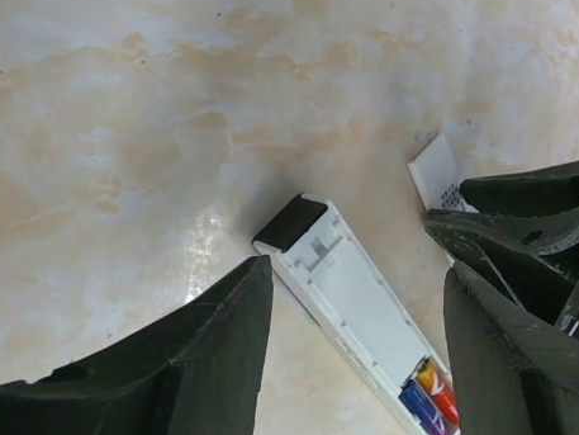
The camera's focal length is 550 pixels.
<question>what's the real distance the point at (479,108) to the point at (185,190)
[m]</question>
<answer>~0.154m</answer>
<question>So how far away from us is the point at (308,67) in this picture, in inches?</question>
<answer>~8.4in</answer>
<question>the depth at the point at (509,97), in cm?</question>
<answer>~27.5cm</answer>
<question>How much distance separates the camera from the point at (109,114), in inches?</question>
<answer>~7.2in</answer>
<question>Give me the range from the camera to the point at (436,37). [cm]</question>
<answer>~24.4cm</answer>
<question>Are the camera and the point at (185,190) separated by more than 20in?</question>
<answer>no</answer>
